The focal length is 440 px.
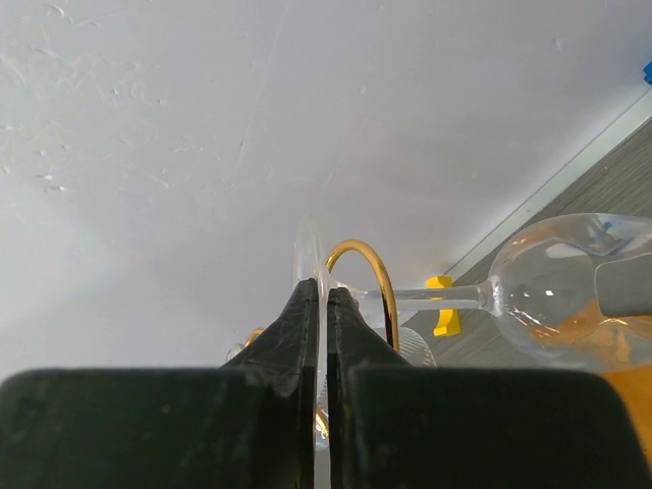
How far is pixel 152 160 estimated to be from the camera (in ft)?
1.182

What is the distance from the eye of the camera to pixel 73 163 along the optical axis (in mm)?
347

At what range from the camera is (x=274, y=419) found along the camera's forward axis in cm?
4.6

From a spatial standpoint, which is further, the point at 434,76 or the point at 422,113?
the point at 422,113

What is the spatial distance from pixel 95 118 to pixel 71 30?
6.6cm

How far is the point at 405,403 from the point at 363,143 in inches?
14.62

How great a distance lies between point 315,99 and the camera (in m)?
0.342

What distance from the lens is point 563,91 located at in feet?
1.260

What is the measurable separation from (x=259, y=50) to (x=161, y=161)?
126 millimetres

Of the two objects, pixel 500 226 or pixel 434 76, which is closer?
pixel 434 76

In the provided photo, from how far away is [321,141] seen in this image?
37.7 cm

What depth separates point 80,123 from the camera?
1.050ft

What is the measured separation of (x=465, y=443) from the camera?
3.1 centimetres

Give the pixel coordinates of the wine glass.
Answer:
(612,295)

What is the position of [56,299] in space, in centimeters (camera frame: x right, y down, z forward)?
(-30.1, 6.1, 49.4)

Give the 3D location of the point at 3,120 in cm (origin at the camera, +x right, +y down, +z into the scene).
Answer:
(-22.4, -8.6, 30.7)

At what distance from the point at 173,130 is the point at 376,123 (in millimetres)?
164

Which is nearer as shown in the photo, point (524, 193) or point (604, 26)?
point (604, 26)
